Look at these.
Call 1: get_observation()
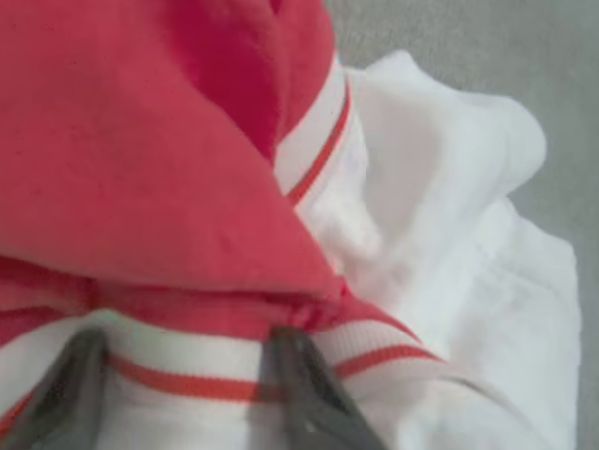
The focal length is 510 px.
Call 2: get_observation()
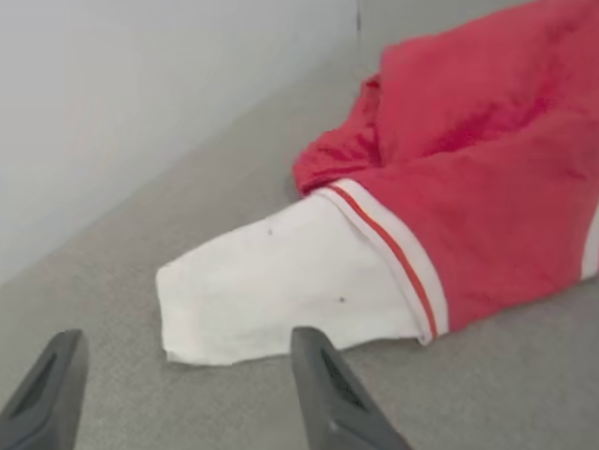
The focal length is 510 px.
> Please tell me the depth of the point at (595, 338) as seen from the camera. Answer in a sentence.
The depth of the point at (595, 338) is 23.3 cm.
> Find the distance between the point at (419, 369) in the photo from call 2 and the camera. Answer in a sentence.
Relative to the camera, the point at (419, 369) in the photo from call 2 sits at a depth of 22.7 cm.
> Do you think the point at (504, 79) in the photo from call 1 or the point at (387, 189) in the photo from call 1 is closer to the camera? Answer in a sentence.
Comparing the point at (504, 79) in the photo from call 1 with the point at (387, 189) in the photo from call 1, the nearer to the camera is the point at (387, 189) in the photo from call 1.
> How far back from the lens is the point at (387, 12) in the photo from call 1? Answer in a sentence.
The point at (387, 12) in the photo from call 1 sits 16.0 cm from the camera.
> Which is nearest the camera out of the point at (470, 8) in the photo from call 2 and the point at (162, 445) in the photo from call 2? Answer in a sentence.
Between the point at (470, 8) in the photo from call 2 and the point at (162, 445) in the photo from call 2, the one that comes first in depth is the point at (162, 445) in the photo from call 2.
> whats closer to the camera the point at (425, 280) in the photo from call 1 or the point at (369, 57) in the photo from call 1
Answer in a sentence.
Between the point at (425, 280) in the photo from call 1 and the point at (369, 57) in the photo from call 1, the one that comes first in depth is the point at (425, 280) in the photo from call 1.
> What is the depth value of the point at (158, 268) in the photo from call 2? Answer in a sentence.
The distance from the camera to the point at (158, 268) in the photo from call 2 is 27.9 cm.
